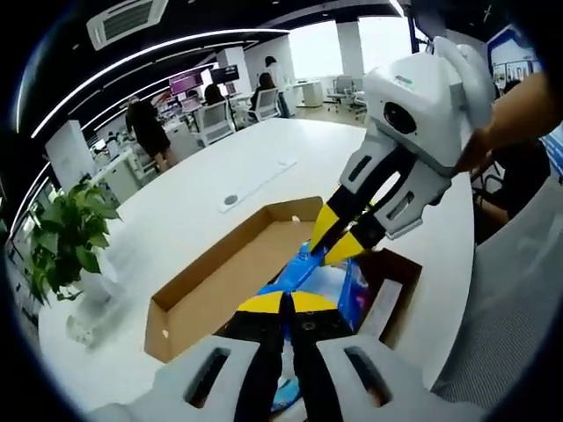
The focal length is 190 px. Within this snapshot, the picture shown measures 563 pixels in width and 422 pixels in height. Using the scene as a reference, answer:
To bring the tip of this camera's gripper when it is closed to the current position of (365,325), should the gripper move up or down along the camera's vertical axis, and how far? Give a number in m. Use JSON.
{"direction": "down", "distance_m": 0.082}

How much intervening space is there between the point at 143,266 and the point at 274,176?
0.462m

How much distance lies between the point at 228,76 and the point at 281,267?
13.475 ft

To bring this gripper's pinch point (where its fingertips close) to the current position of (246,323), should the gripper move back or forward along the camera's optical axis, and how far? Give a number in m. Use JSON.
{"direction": "back", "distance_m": 0.055}

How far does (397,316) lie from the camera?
164 millimetres

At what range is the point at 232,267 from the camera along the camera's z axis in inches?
11.77

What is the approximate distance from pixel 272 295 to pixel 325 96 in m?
5.457

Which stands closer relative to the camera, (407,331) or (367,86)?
(367,86)

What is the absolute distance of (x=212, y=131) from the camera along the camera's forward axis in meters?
2.240

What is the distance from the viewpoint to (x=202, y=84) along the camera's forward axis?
256.9 centimetres

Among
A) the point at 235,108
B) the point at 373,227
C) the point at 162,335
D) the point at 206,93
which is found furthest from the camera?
the point at 235,108

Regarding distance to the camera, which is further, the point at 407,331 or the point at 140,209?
the point at 140,209

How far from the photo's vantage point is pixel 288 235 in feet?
0.983

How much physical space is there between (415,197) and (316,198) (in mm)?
173

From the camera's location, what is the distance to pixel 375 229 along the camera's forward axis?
0.130 m

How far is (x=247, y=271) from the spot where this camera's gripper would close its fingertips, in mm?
159

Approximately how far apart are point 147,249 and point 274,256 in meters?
0.406

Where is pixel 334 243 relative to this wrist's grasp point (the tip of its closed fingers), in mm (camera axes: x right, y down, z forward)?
(46, -20, 40)

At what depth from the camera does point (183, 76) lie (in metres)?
2.187

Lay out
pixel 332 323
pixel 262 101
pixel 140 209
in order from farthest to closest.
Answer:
pixel 262 101 → pixel 140 209 → pixel 332 323

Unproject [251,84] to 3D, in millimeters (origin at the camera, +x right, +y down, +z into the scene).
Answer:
(-1265, -4346, 5312)

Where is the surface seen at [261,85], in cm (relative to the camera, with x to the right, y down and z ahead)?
(-40.3, -193.8, 241.3)

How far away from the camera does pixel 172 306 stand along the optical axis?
0.257m

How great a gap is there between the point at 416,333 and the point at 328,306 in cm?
23.9

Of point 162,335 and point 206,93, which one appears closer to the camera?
point 162,335

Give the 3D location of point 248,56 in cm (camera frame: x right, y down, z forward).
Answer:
(-141.1, -553.9, 490.8)

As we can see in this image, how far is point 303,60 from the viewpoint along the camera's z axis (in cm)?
416.8
